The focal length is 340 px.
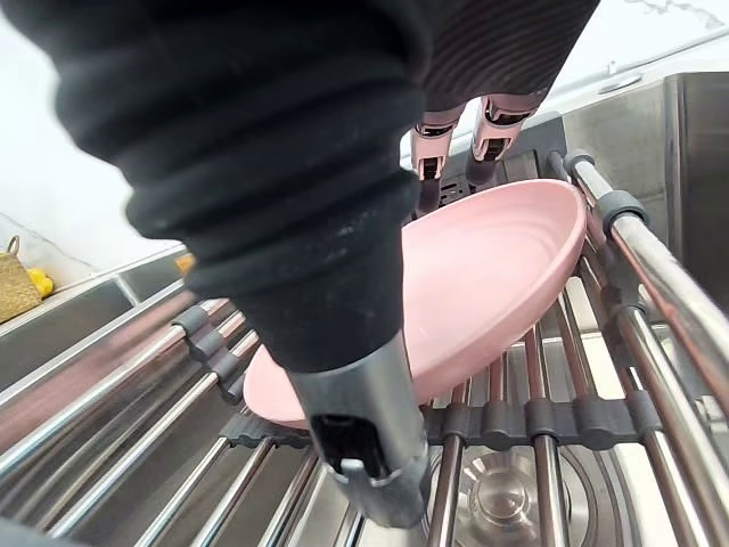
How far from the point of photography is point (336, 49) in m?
0.041

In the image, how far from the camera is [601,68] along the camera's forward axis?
33.5 cm

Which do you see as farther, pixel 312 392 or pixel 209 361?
pixel 209 361

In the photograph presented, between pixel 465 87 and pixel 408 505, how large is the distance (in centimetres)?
9.9

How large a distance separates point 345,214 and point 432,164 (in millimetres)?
165

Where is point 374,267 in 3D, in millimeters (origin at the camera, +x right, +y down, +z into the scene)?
(3, -3, 53)

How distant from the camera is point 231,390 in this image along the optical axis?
22.1 cm

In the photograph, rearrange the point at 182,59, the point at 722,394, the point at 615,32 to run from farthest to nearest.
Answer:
the point at 615,32 → the point at 722,394 → the point at 182,59

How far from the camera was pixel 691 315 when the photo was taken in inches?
2.21

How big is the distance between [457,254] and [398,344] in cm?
18.9

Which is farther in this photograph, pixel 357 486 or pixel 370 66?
pixel 357 486

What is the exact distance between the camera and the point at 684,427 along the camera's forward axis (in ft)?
0.202

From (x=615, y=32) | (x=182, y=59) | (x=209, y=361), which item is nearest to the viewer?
(x=182, y=59)

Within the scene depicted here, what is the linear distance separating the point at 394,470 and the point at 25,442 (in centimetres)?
14.7

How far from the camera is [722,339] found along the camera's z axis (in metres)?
0.052

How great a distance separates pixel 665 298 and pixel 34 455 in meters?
0.200

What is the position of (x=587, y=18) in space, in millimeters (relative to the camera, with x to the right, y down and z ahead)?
(51, -60, 74)

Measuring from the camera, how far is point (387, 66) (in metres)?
0.046

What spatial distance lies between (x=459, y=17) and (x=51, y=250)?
0.952 metres

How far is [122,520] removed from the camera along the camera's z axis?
5.65 inches

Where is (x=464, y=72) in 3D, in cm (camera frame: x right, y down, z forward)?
(2.5, -5.1, 8.0)

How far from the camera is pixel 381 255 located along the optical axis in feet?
0.175

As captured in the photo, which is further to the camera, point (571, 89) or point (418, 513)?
point (571, 89)
